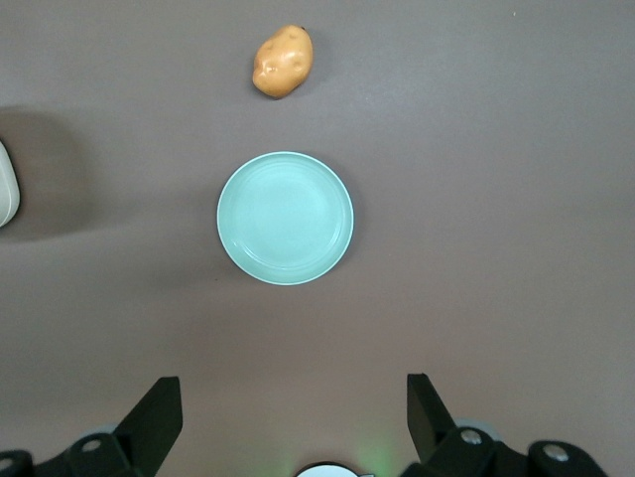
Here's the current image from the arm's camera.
(1) Determine whether the potato is wider than 3.9 centimetres. Reply YES or NO.
Solution: YES
(2) How far does the camera sit from the potato? No need to be exact.
Solution: 48 centimetres
(3) Distance of the cooker from the lens? No need to be exact.
Solution: 52 centimetres
